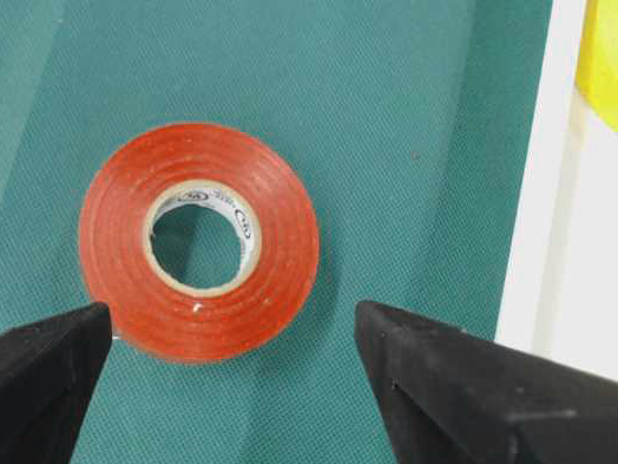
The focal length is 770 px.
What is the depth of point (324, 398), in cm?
25.0
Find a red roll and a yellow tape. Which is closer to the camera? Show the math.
Red roll: pixel (210, 165), depth ≈ 23.8 cm
Yellow tape: pixel (598, 58), depth ≈ 27.4 cm
Depths: 23.8 < 27.4
Answer: red roll
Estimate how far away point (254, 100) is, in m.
0.266
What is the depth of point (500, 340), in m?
0.221
